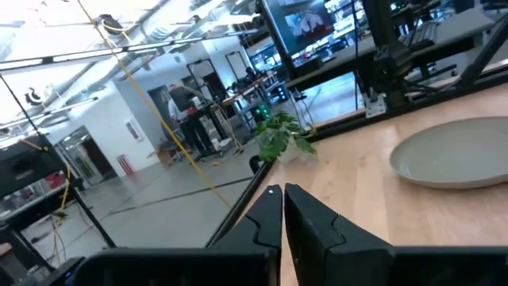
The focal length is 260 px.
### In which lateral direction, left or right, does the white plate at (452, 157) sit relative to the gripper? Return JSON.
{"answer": "right"}

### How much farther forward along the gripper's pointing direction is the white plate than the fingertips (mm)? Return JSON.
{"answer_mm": 278}

